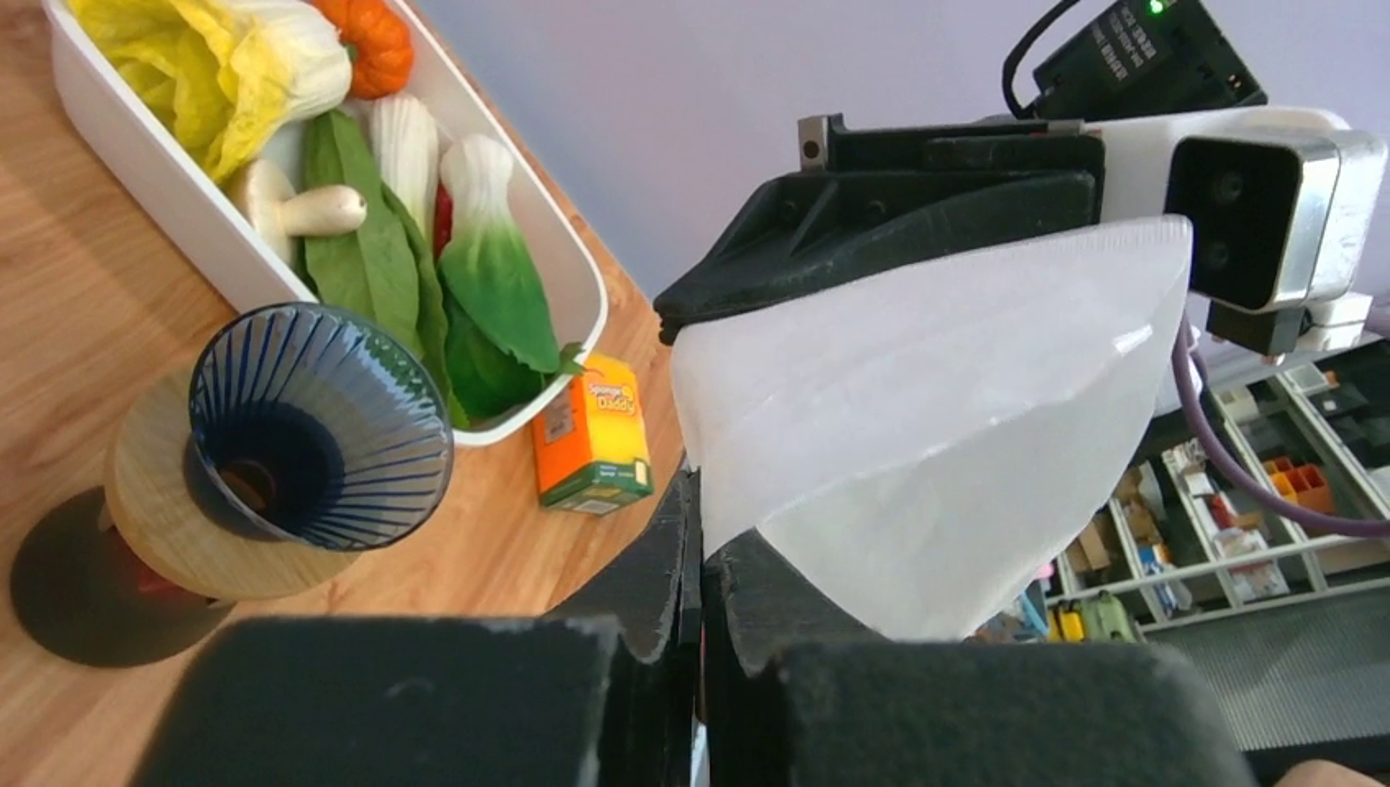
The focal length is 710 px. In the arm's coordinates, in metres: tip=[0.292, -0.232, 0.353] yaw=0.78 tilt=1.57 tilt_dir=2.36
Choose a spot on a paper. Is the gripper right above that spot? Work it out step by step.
Paper: at (913, 409)
Spot straight below the gripper: (701, 483)
Error right in the picture ≈ 0.011 m
Error up in the picture ≈ 0.004 m
Picture right, in the arm's axes = (cos(yaw), sin(yaw)) = (cos(0.78), sin(0.78)) = (0.711, 0.703)
Picture up, in the arm's axes = (-sin(yaw), cos(yaw)) = (-0.703, 0.711)
Move = error right × picture right + error up × picture up = 0.011 × (0.711, 0.703) + 0.004 × (-0.703, 0.711) = (0.005, 0.011) m
New position = tip + move = (0.292, -0.232) + (0.005, 0.011) = (0.297, -0.221) m
Distance to move = √(0.005² + 0.011²) = 0.012 m
Lined up (within 0.02 m)? 0.012 < 0.02, so yes
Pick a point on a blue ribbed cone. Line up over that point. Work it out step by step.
Blue ribbed cone: at (315, 402)
Spot straight below the gripper: (701, 483)
Error right in the picture ≈ -0.030 m
Error up in the picture ≈ 0.104 m
Picture right, in the arm's axes = (cos(yaw), sin(yaw)) = (cos(0.78), sin(0.78)) = (0.711, 0.703)
Picture up, in the arm's axes = (-sin(yaw), cos(yaw)) = (-0.703, 0.711)
Move = error right × picture right + error up × picture up = -0.030 × (0.711, 0.703) + 0.104 × (-0.703, 0.711) = (-0.094, 0.053) m
New position = tip + move = (0.292, -0.232) + (-0.094, 0.053) = (0.198, -0.179) m
Distance to move = √((-0.094)² + 0.053²) = 0.108 m
Already lined up (within 0.02 m)? 0.108 ≥ 0.02, so no
